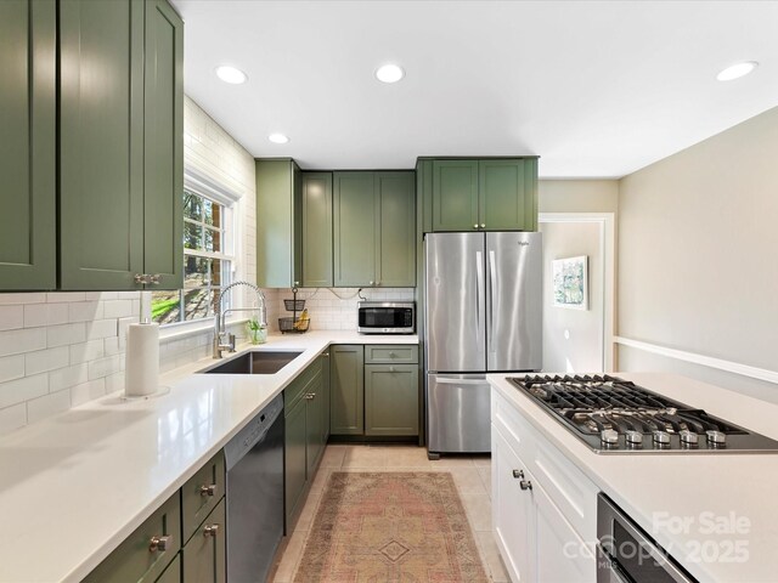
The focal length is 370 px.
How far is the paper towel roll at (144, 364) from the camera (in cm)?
152.9
